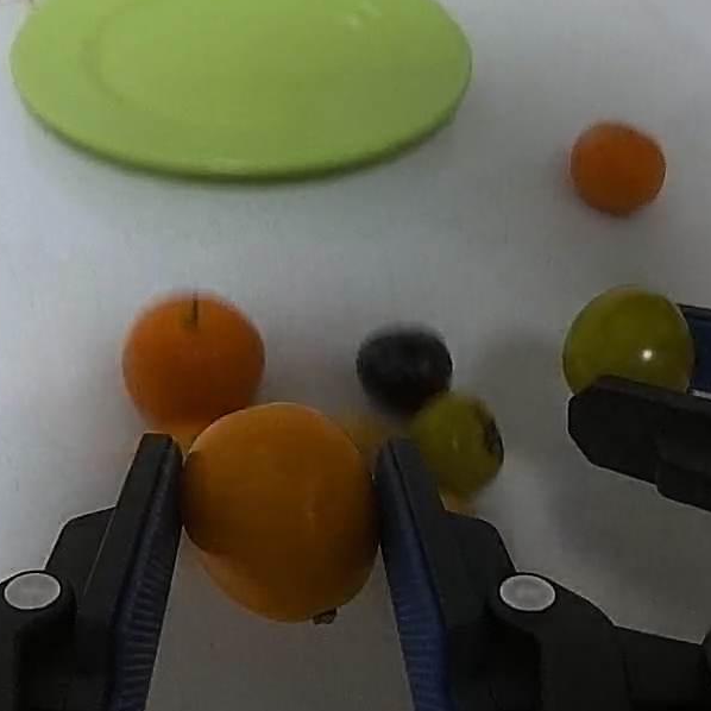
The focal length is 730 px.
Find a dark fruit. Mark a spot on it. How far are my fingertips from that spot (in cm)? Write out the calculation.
Where the fingertips would meet: pixel (277, 461), depth ~ 13.1 cm
Dark fruit: pixel (402, 367), depth ~ 20.2 cm
Forward = object depth - fingertip depth = 20.2 - 13.1 = 7.1 cm
Right of the fingertips ~ 3.5 cm
Down from the fingertips ~ -0.8 cm
Distance = sqrt(forward**2 + right**2 + down**2) = sqrt(7.1**2 + 3.5**2 + (-0.8)**2) = 8.0 cm
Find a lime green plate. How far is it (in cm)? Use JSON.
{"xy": [197, 56], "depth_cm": 34.2}
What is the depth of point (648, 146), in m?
0.27
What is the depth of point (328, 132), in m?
0.29
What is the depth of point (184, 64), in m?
0.34
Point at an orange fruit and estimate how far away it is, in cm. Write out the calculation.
Position in the image: (276, 491)
Edges: (187, 534), (371, 493)
Apparent size = sqrt((371 - 187)**2 + (534 - 493)**2) = 189 px
True size ~ 3.0 cm
Depth = focal length * true size / apparent size = 730 * 3.0 / 189 = 11.6 cm
